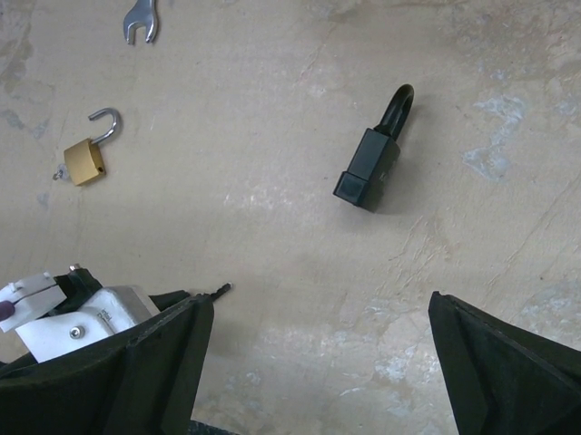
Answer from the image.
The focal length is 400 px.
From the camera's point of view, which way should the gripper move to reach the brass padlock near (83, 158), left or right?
left
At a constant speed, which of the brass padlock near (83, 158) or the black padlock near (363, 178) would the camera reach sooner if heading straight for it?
the black padlock
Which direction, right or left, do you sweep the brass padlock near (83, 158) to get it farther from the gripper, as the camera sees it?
left
